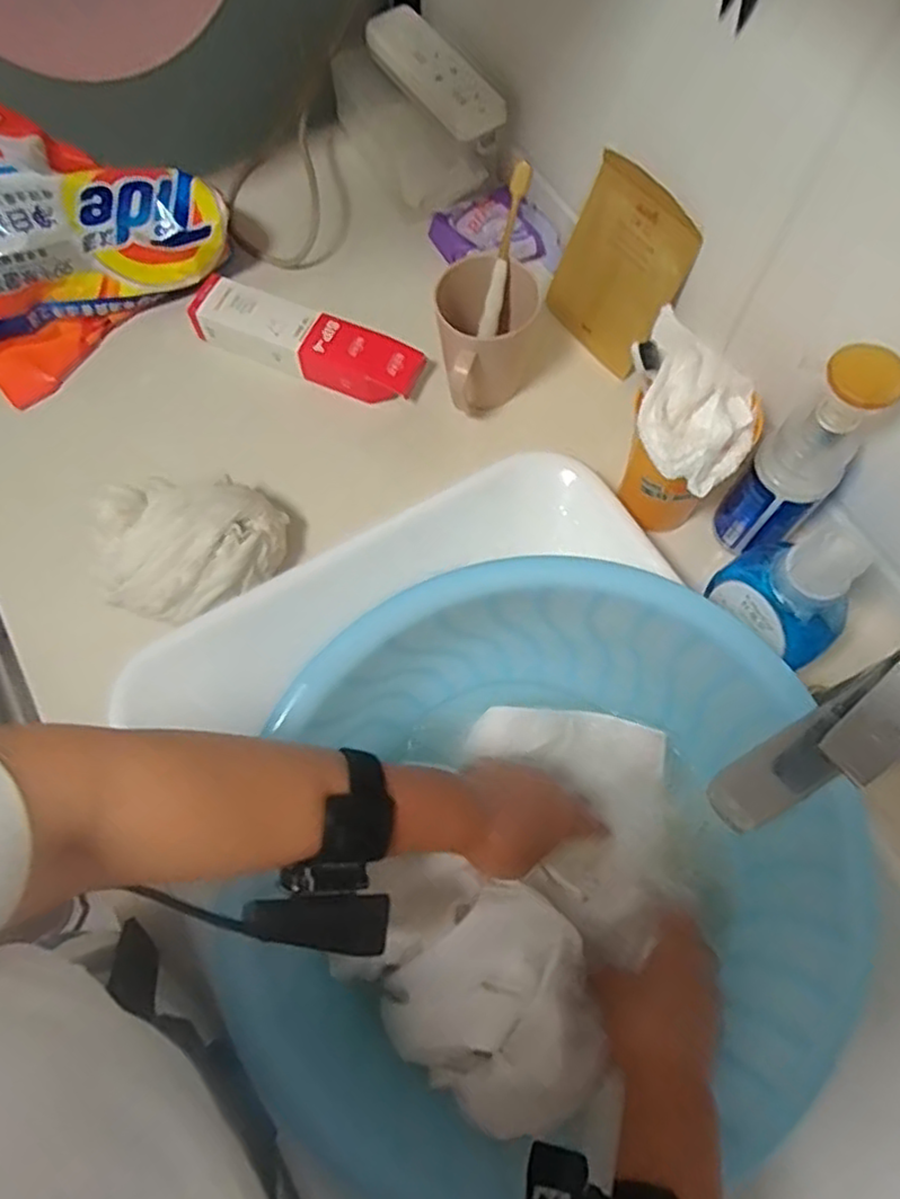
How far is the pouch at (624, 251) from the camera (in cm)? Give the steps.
Edges: (659, 181), (590, 354)
Physical size ~ 15.9 cm
Size in pixels = sqrt((659 - 590)**2 + (354 - 181)**2) = 186 px
Focal length ~ 720 px
Distance = focal length * physical size / size in pixels = 720 * 15.9 / 186 = 61.5 cm
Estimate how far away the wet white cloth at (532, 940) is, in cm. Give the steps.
Edges: (660, 730), (466, 1118)
Physical size ~ 28.7 cm
Size in pixels = sqrt((660 - 466)**2 + (1118 - 730)**2) = 434 px
Distance = focal length * physical size / size in pixels = 720 * 28.7 / 434 = 47.6 cm
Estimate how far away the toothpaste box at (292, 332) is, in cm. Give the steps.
Edges: (190, 302), (418, 384)
Physical size ~ 22.0 cm
Size in pixels = sqrt((418 - 190)**2 + (384 - 302)**2) = 242 px
Distance = focal length * physical size / size in pixels = 720 * 22.0 / 242 = 65.5 cm
